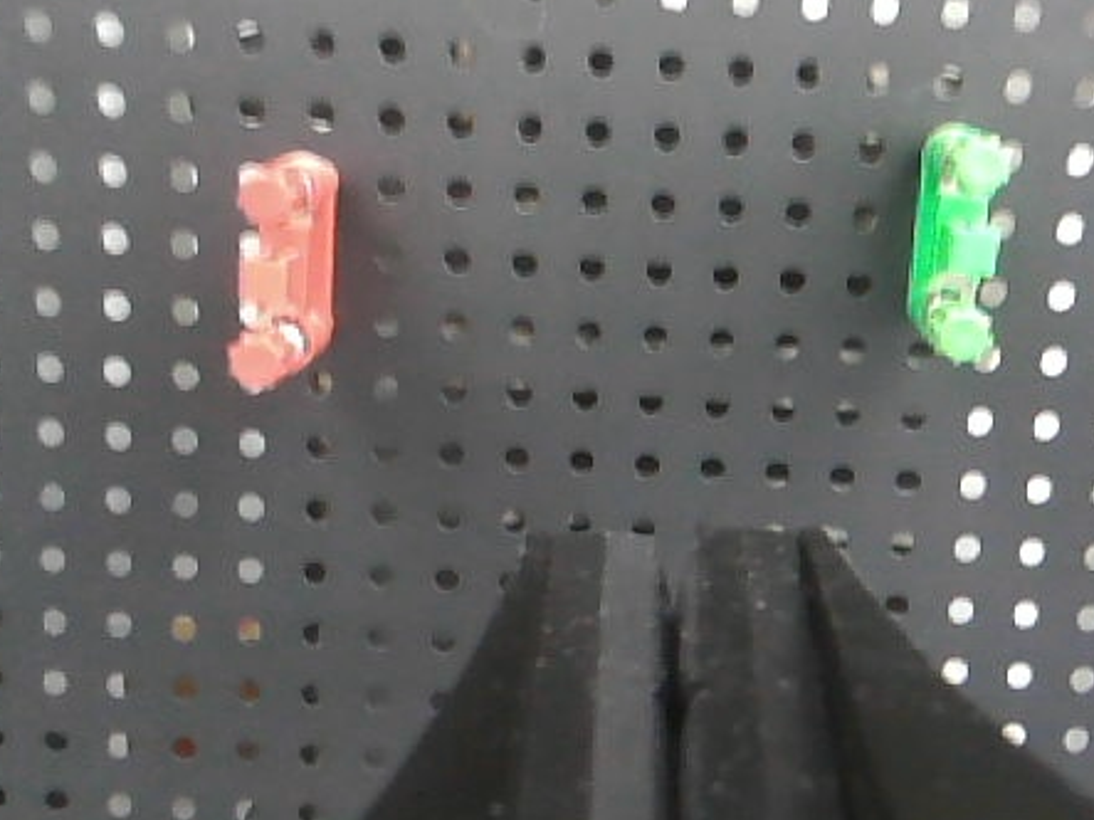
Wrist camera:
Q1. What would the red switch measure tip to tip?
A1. The physical length of the red switch comes to roughly 5.2 cm.

